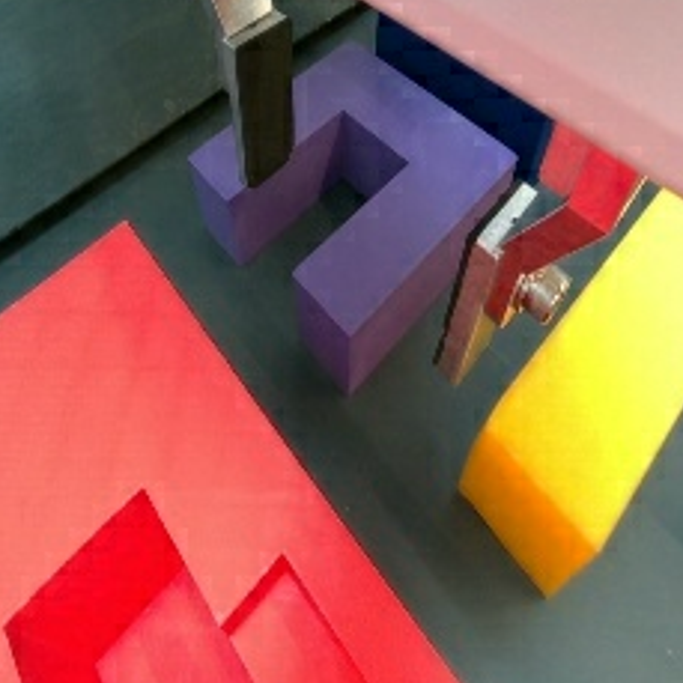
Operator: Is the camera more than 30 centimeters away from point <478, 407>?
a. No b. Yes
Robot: a.
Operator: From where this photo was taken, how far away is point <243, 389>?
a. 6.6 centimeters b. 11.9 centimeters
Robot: b.
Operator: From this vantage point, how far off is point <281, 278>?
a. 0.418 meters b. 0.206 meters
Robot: b.
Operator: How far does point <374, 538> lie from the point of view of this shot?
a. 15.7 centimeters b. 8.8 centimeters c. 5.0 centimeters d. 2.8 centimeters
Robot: a.
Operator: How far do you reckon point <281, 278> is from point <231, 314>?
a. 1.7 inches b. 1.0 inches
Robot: b.
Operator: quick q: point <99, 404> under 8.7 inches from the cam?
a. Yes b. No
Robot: a.
